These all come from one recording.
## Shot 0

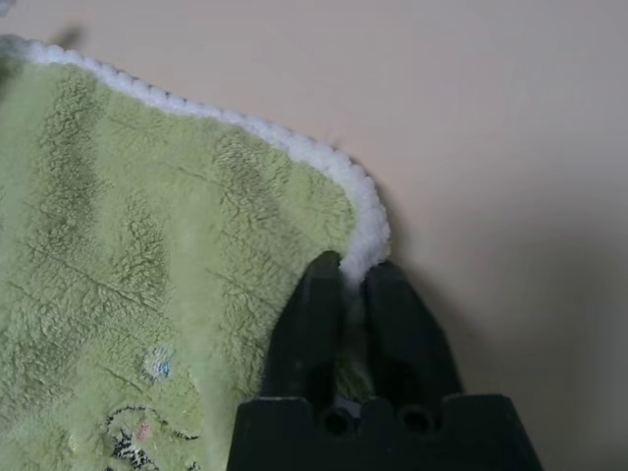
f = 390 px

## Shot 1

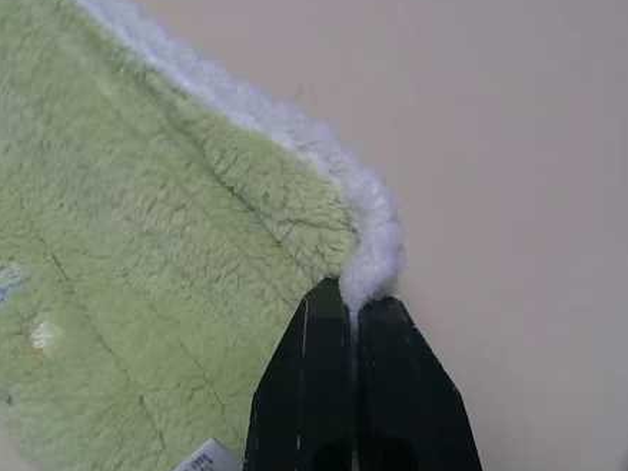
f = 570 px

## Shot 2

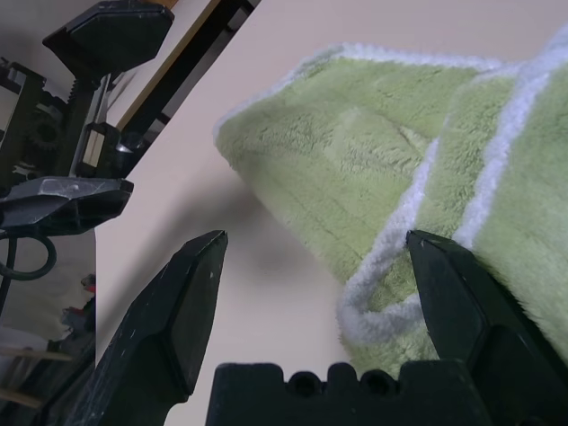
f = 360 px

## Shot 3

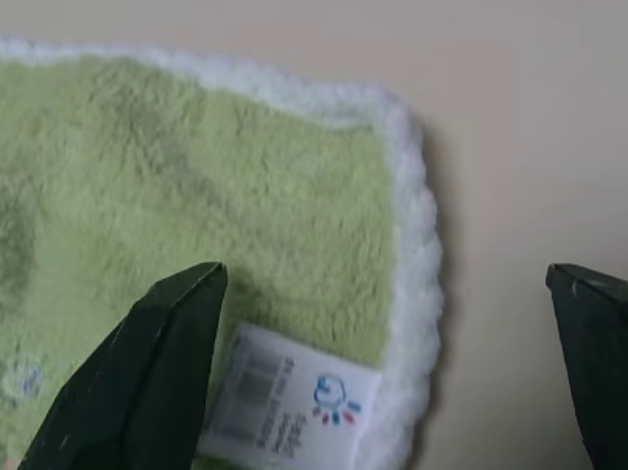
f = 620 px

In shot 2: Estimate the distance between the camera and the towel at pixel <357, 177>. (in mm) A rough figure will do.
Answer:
173 mm.
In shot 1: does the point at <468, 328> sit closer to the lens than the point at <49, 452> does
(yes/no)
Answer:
No.
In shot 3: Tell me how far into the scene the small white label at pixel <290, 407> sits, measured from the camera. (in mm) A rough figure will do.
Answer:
131 mm.
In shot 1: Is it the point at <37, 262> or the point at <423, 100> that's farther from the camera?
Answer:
The point at <423, 100>.
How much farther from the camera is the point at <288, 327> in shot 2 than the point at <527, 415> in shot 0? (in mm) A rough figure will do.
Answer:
56 mm.
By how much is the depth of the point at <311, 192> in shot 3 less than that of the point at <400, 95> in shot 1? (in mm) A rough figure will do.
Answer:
67 mm.
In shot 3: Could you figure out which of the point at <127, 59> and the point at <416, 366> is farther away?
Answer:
The point at <127, 59>.
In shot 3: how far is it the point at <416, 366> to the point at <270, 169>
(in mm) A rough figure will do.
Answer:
60 mm.
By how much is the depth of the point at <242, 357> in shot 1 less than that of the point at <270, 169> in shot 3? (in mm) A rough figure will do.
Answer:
22 mm.
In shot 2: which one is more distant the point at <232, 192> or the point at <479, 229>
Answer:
The point at <232, 192>.
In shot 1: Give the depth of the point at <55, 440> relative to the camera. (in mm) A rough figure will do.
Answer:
120 mm.
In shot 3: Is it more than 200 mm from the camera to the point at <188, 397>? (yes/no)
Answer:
No.
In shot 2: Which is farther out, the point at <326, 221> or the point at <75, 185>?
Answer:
The point at <326, 221>.
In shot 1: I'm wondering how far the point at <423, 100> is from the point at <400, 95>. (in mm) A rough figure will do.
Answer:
10 mm.
